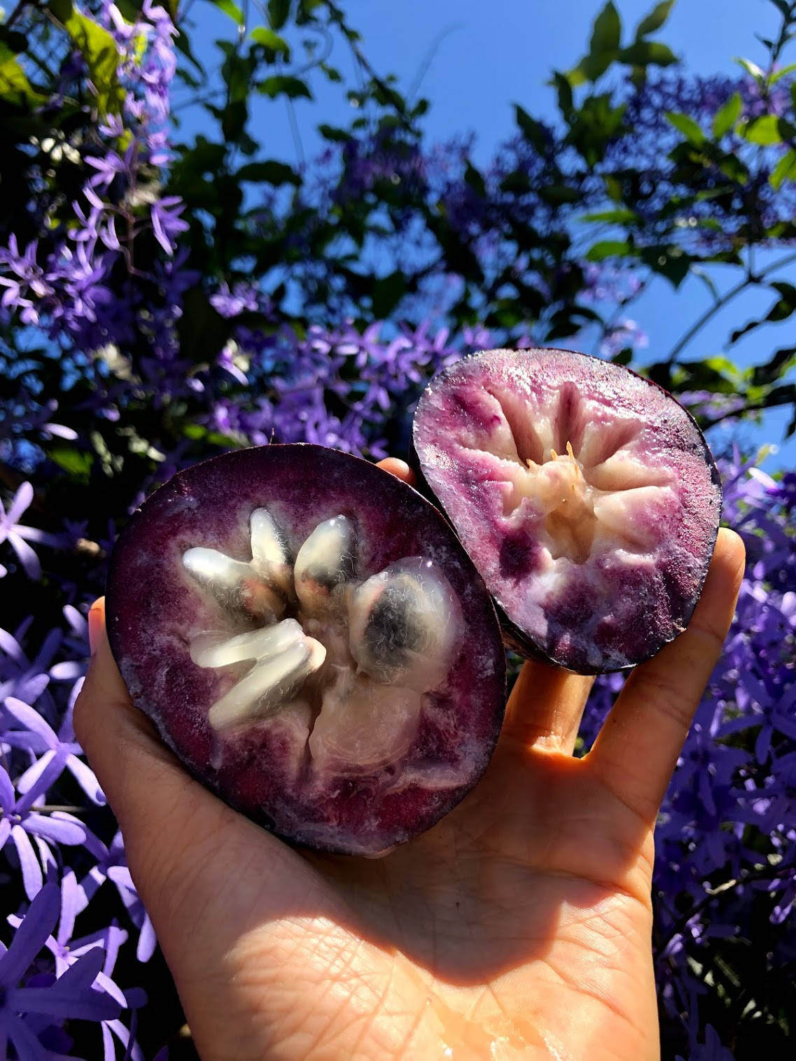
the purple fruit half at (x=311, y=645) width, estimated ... 82 millimetres
